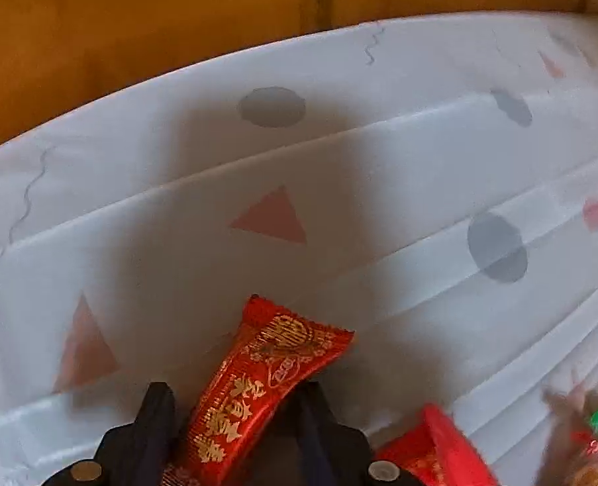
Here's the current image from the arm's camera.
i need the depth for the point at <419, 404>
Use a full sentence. The distance between the lens and the point at <419, 404> is 0.121 m.
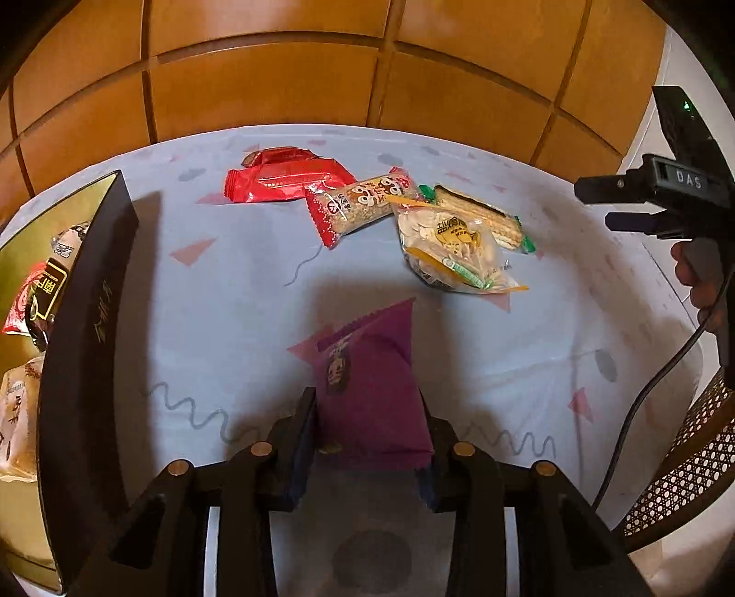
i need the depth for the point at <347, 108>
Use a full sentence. The distance between the lens and the point at <347, 108> is 0.363 m.
